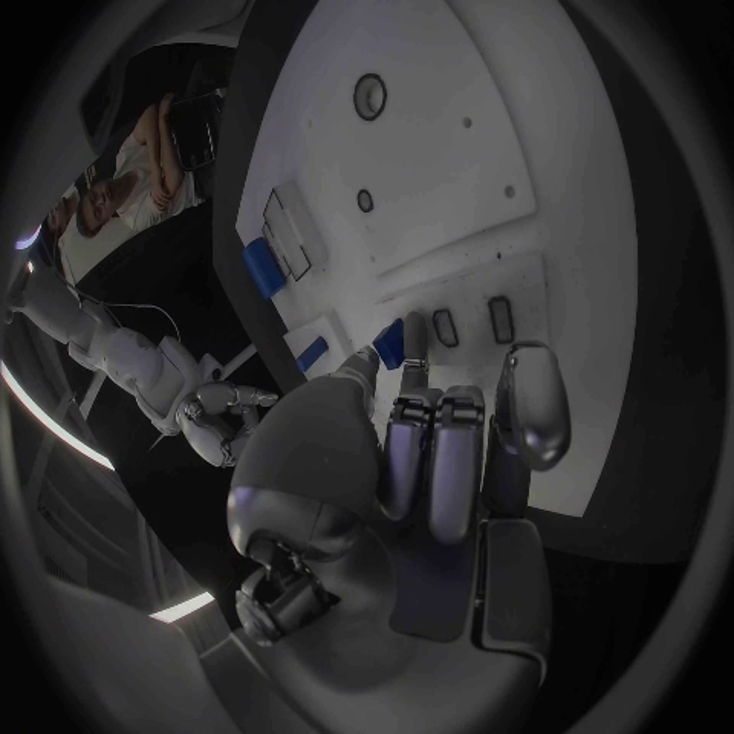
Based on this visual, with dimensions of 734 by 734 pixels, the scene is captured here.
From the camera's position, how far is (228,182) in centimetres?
22.3

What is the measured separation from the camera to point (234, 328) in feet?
3.995

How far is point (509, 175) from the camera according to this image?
6.2 centimetres

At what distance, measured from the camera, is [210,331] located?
1.104 meters

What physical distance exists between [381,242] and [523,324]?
0.305ft

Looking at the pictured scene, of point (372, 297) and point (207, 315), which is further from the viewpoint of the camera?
point (207, 315)

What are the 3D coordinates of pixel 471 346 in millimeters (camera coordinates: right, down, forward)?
(62, -11, 120)

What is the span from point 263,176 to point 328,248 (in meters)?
0.111

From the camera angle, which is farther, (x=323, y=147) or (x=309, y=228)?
(x=309, y=228)

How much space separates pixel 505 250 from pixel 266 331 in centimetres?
44.9

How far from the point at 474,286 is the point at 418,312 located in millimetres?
41

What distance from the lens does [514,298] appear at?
89 mm

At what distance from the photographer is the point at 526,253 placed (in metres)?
0.079

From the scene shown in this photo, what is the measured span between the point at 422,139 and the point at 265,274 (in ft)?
0.694

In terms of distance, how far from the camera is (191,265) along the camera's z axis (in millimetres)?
946

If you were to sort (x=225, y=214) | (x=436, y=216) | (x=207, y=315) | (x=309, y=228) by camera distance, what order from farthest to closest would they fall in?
(x=207, y=315) → (x=225, y=214) → (x=309, y=228) → (x=436, y=216)

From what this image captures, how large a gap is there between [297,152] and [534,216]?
0.174 metres

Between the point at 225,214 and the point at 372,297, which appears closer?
the point at 372,297

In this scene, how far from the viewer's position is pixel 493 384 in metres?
0.131

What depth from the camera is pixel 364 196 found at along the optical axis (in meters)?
0.114

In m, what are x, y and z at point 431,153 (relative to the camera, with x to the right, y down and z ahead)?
(0.029, -0.083, 0.077)

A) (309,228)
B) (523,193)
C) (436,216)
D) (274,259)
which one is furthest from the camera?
(274,259)

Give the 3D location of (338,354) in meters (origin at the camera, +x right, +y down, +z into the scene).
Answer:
(-0.036, -0.013, 0.225)
